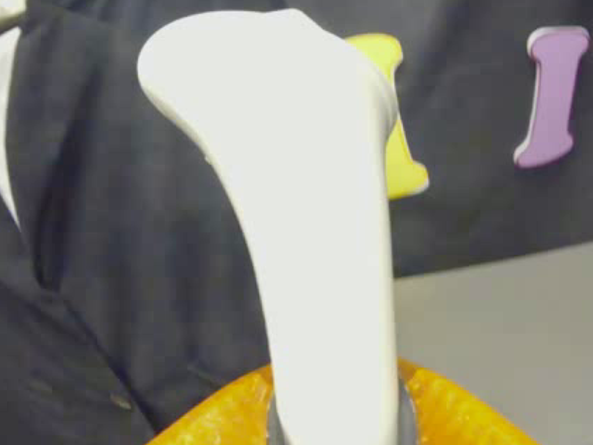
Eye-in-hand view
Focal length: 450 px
Report the depth value at the spot at (512, 99). (in cm) Return JSON. -> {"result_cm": 70.4}
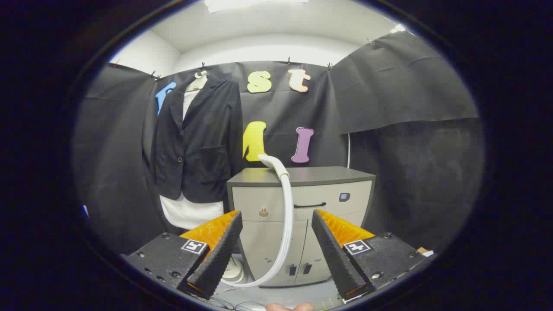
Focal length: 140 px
Report the depth value at the dark curved handle at (309, 204). (in cm) Return JSON. -> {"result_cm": 44.5}
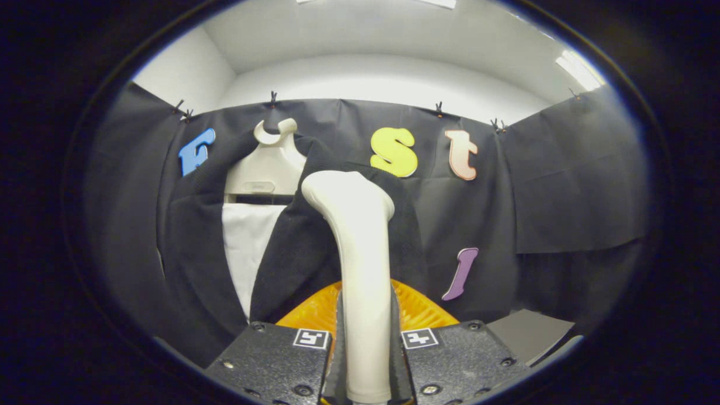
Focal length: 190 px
Report the depth value at the garment steamer at (357, 272). (in cm) Return JSON. -> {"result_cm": 11.0}
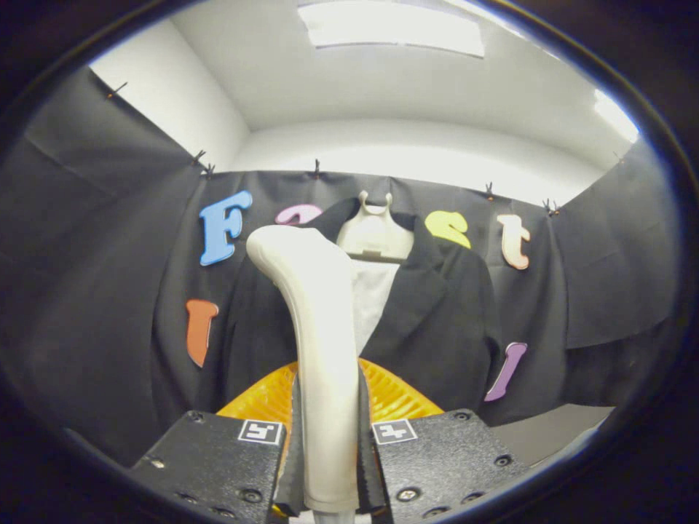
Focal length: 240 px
Report the depth value at the black jacket at (444, 320). (in cm) Return JSON. -> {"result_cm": 27.8}
